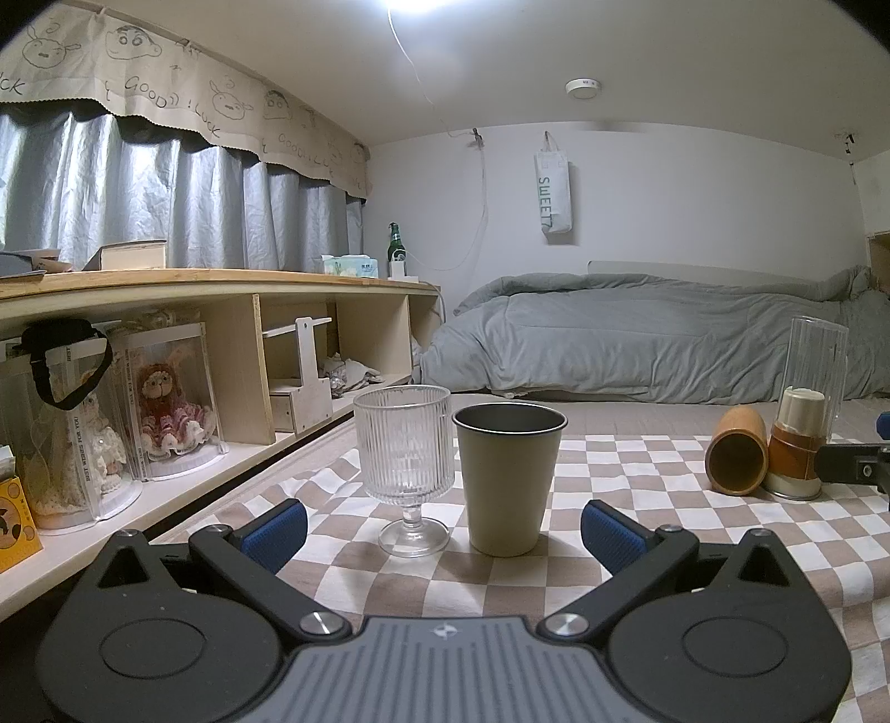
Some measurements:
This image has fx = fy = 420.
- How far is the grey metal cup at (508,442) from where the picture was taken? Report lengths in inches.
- It's 10.6 inches away.
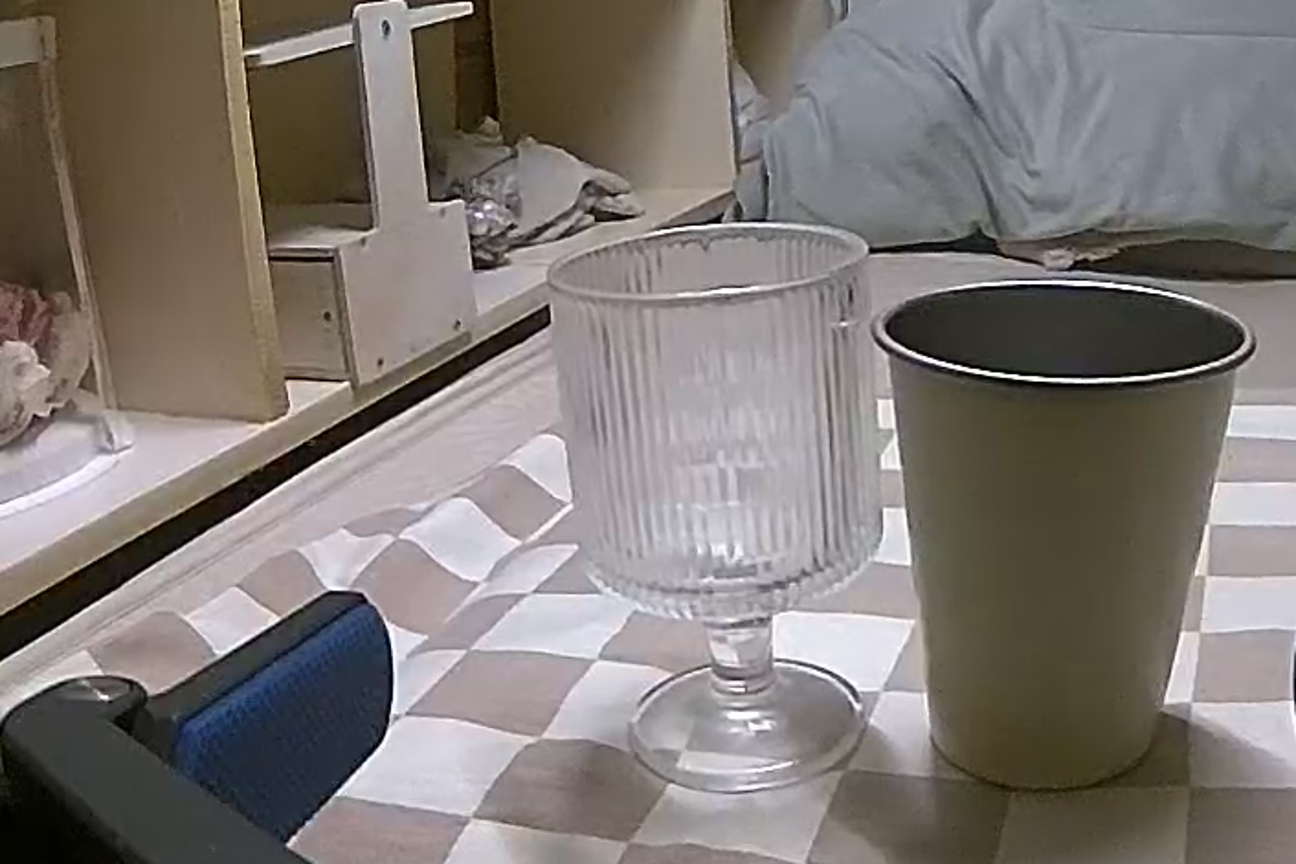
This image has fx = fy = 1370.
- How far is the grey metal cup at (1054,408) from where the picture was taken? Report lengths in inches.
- It's 10.6 inches away.
